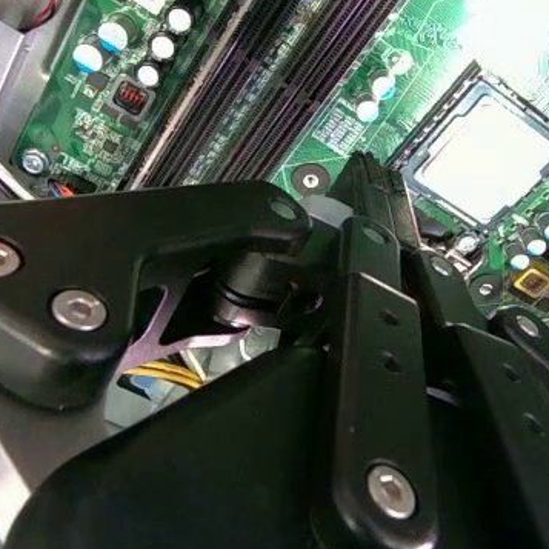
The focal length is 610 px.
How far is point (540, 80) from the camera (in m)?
0.174
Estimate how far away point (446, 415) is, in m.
0.089
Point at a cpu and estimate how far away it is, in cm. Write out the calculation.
Pixel: (486, 149)
Edge pixels: (447, 205), (524, 113)
Size in pixels = sqrt((524 - 447)**2 + (205 - 113)**2) = 120 px
Physical size ~ 3.6 cm
Distance = focal length * physical size / size in pixels = 610 * 3.6 / 120 = 18.3 cm
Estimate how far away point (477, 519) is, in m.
0.073
